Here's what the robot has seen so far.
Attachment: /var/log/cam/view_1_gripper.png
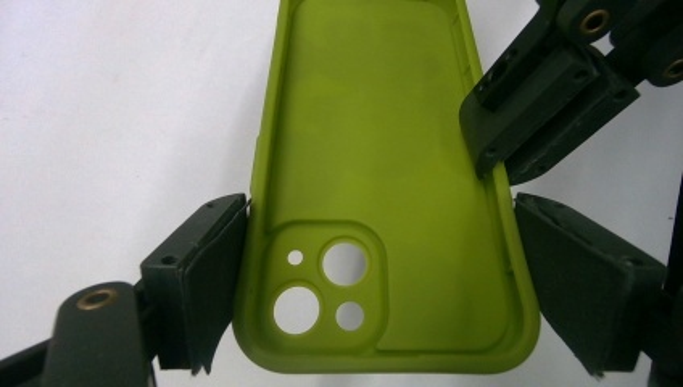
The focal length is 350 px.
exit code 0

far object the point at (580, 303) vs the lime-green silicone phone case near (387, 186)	The lime-green silicone phone case near (387, 186).
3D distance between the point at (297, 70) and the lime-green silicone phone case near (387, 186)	69 mm.
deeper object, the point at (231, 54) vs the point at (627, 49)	The point at (231, 54).
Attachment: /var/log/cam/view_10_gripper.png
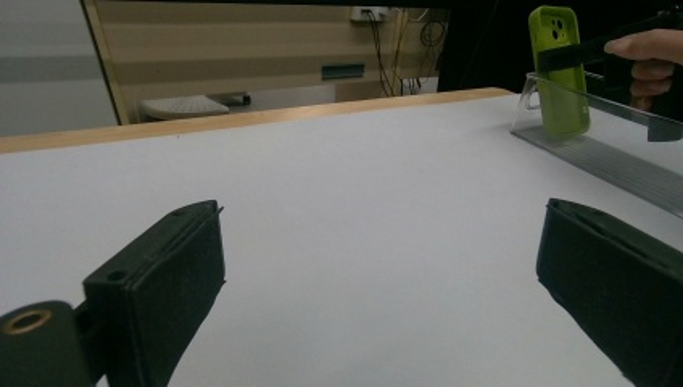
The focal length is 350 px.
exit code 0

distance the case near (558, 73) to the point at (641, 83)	87 mm.
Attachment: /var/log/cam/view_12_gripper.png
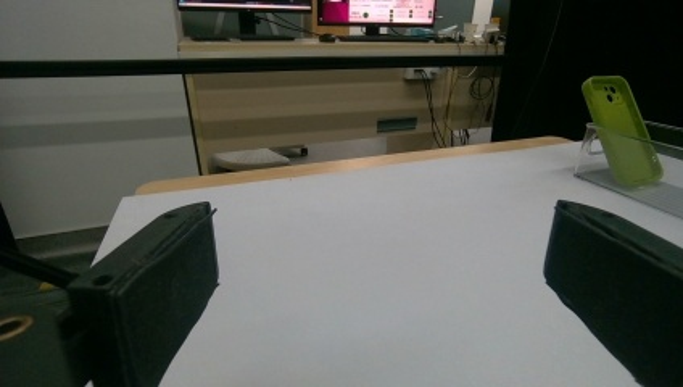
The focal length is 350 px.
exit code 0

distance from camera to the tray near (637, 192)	414 mm.
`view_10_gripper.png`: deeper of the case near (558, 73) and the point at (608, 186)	The case near (558, 73).
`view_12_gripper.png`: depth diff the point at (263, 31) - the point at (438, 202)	1531 mm.
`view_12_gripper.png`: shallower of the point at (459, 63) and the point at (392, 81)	The point at (459, 63).
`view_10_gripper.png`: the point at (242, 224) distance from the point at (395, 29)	1525 mm.
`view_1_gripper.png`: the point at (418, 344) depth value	86 mm.
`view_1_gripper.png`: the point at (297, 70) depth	145 mm.
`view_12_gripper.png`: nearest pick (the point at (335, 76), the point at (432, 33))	The point at (335, 76).
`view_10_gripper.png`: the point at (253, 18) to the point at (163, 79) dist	397 mm.
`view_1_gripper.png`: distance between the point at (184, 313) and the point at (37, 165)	262 mm.
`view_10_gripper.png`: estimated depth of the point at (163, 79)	1261 mm.
